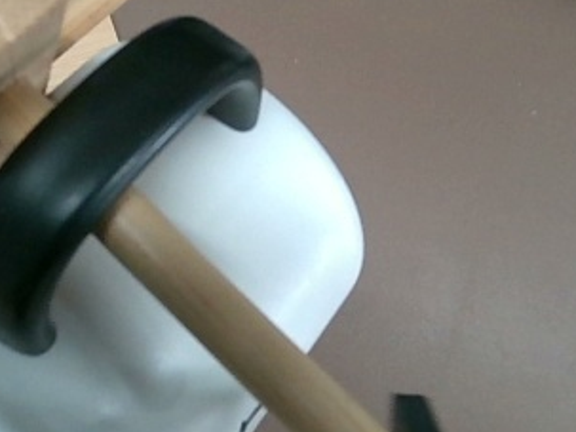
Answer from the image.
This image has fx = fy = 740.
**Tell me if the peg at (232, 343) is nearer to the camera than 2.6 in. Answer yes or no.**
No

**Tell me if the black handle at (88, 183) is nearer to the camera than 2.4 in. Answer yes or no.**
No

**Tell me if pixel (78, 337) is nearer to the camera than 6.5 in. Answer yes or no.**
Yes

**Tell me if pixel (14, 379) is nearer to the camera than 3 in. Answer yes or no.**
No

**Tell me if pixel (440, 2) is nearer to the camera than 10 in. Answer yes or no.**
No

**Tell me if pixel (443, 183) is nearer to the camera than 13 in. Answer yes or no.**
No

